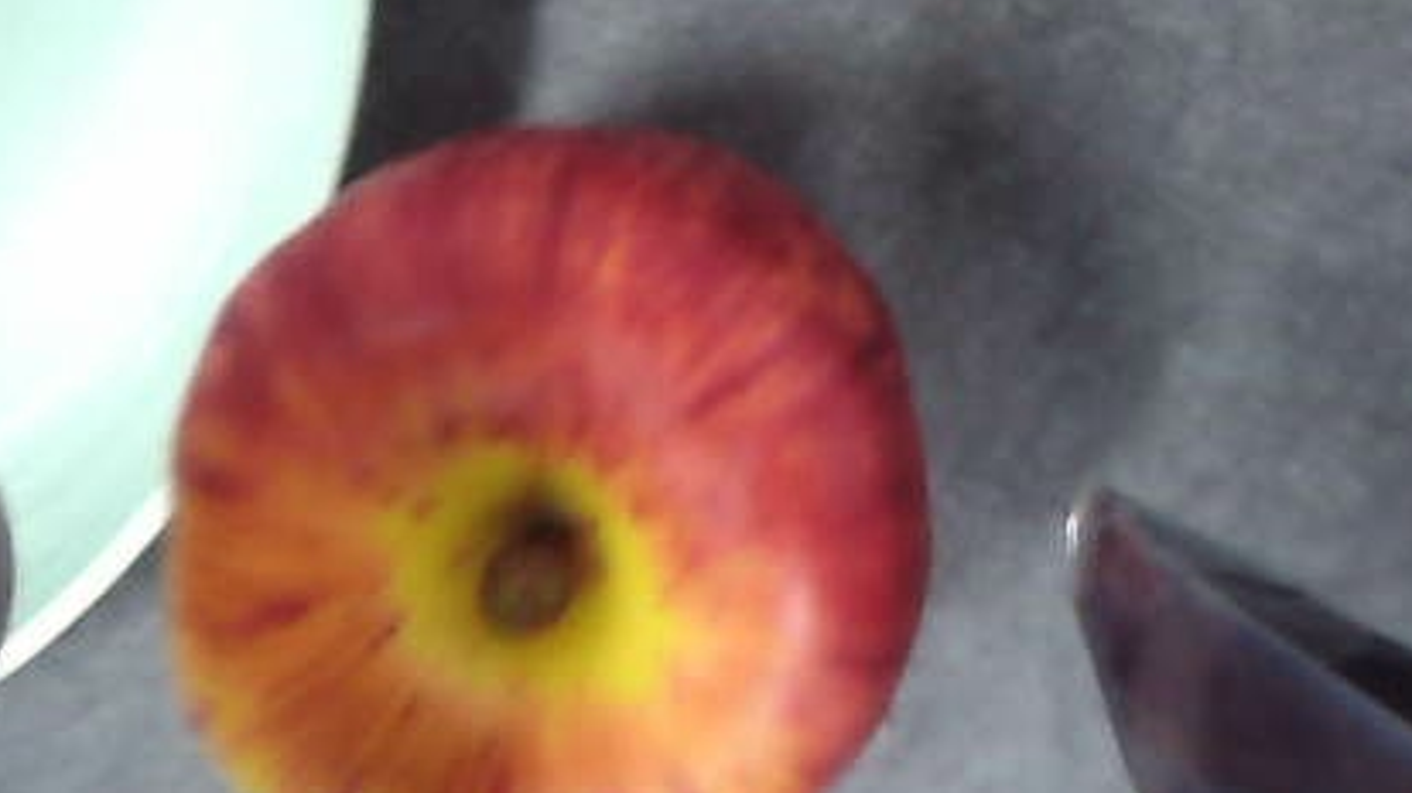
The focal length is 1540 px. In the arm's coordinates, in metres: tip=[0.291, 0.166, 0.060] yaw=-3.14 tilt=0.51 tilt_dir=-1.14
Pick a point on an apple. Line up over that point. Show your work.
Apple: at (552, 521)
Going straight down, the gripper lands at: (552, 531)
Offset right in the picture ≈ 0.002 m
Offset up in the picture ≈ 0.002 m
Picture right, in the arm's axes = (cos(yaw), sin(yaw)) = (cos(-3.14), sin(-3.14)) = (-1.000, -0.002)
Picture up, in the arm's axes = (-sin(yaw), cos(yaw)) = (0.002, -1.000)
Move = offset right · picture right + offset up · picture up = 0.002 · (-1.000, -0.002) + 0.002 · (0.002, -1.000) = (-0.002, -0.002) m
Goal = tip + move = (0.291, 0.166) + (-0.002, -0.002) = (0.289, 0.164) m
Distance to move = √((-0.002)² + (-0.002)²) = 0.003 m
Lined up before moving (within 0.02 m)? 0.003 < 0.02, so yes
